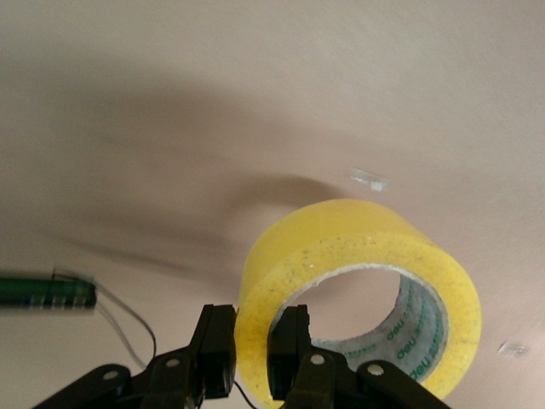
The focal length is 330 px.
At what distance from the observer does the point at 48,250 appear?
0.241 meters

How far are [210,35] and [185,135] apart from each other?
0.063m

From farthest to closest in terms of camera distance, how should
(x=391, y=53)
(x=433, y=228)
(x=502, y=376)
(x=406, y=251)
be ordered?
(x=502, y=376), (x=433, y=228), (x=391, y=53), (x=406, y=251)

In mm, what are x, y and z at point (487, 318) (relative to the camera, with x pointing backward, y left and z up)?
(-305, -198, -102)

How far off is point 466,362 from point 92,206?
24.2 cm

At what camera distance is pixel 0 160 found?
8.42 inches

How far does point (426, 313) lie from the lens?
165mm

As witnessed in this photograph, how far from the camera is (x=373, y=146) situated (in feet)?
0.763

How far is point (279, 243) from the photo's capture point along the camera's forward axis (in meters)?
0.145

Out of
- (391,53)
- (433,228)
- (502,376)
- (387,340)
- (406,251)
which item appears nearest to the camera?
(406,251)

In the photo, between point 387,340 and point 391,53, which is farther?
point 391,53

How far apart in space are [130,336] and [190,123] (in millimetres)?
189

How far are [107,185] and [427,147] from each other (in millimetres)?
227

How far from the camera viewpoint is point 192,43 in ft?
0.648

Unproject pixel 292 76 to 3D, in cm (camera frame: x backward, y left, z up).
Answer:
(-21.0, -1.1, 8.4)

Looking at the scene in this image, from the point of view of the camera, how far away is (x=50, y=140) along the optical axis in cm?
21.2

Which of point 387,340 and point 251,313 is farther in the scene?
point 387,340

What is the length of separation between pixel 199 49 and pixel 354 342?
7.93 inches

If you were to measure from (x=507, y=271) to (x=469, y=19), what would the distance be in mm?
208

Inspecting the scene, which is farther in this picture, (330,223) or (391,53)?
(391,53)

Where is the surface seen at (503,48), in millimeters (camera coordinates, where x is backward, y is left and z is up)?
(-214, -149, 105)

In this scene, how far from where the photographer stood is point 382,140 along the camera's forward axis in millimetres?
232

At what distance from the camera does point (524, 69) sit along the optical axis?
0.220 meters
